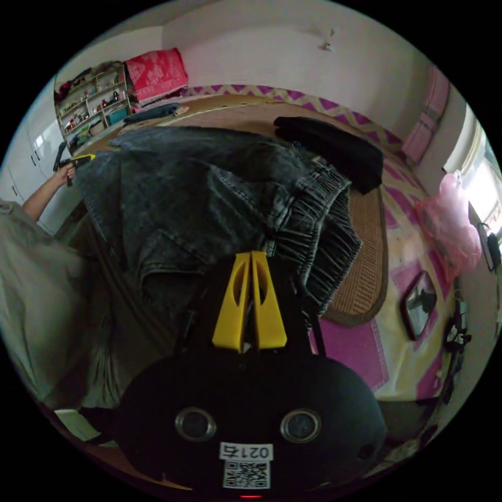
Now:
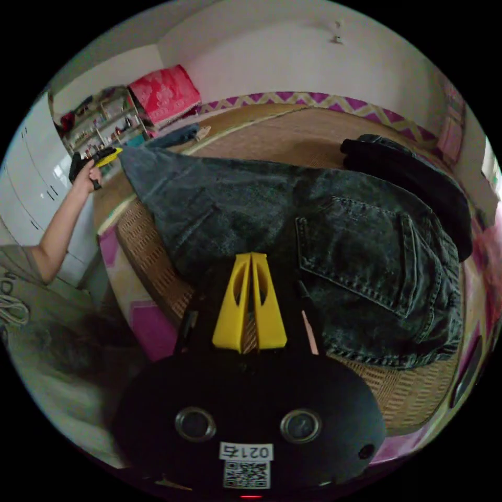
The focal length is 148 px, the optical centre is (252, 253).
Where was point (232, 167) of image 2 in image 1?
[193, 132]
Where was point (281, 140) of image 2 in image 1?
[238, 120]
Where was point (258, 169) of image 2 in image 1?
[209, 133]
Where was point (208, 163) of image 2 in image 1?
[178, 130]
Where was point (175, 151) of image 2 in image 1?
[156, 122]
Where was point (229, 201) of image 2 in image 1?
[183, 147]
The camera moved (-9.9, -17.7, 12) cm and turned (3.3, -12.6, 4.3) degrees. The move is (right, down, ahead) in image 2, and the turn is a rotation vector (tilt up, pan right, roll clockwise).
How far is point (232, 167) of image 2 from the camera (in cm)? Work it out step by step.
Same point in image 1: (193, 132)
Lens distortion: too large to triangulate
Estimated depth ≈ 36.4 cm
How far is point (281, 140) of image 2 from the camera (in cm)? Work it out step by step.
Same point in image 1: (238, 120)
Lens distortion: too large to triangulate
Estimated depth ≈ 46.4 cm
